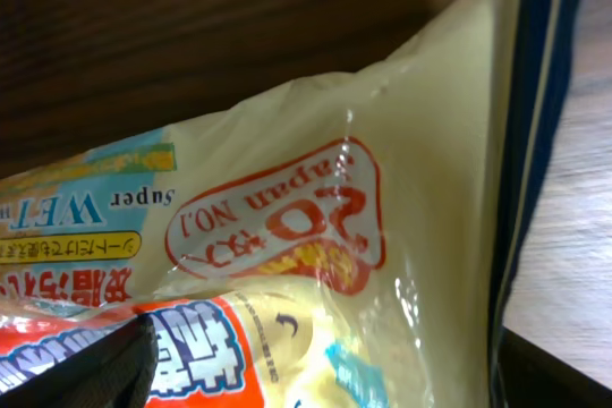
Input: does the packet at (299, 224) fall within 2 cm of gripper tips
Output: No.
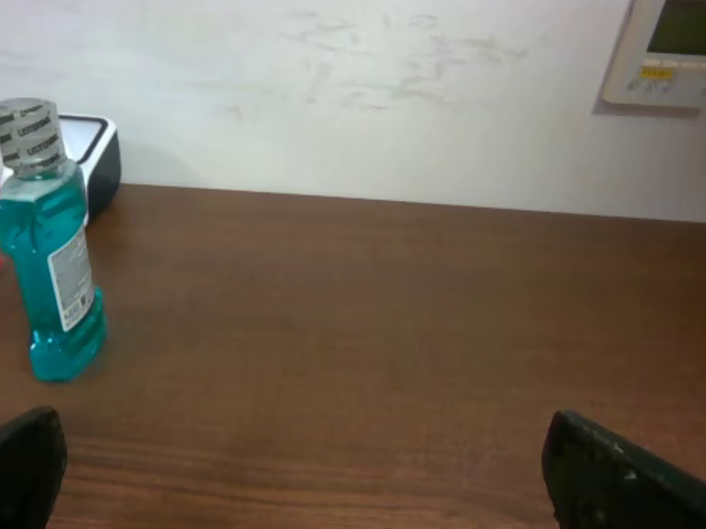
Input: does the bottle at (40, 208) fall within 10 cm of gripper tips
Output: No.
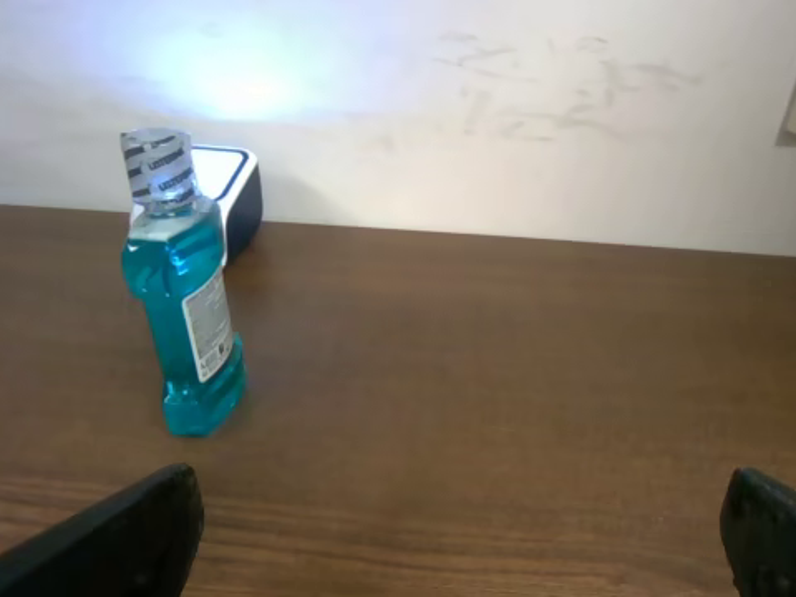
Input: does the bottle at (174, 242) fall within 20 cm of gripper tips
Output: No.
